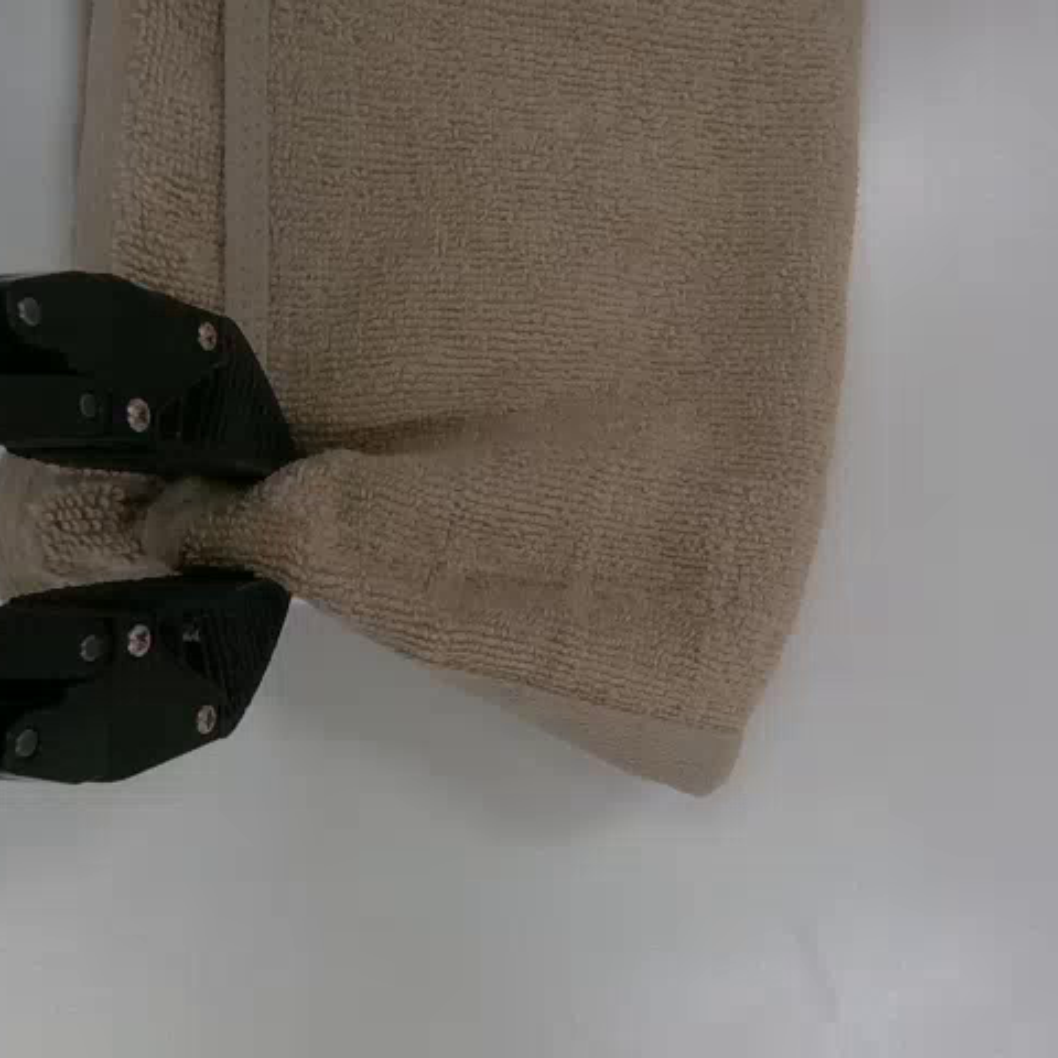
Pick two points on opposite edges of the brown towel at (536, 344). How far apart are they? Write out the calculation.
Actual span ≈ 18.5 cm
Endpoints: (81, 246), (833, 408)
Apparent span = √((833 - 81)² + (408 - 246)²) = 769 px
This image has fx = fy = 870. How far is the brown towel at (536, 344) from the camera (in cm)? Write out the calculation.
Depth = focal length · actual span / apparent span = 870 · 18.5 / 769 = 20.9 cm
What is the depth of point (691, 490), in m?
0.205
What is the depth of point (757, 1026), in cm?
24.5
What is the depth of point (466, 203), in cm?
21.3
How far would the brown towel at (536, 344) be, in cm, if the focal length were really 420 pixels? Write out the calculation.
Depth = focal length · actual span / apparent span = 420 · 18.5 / 769 = 10.1 cm
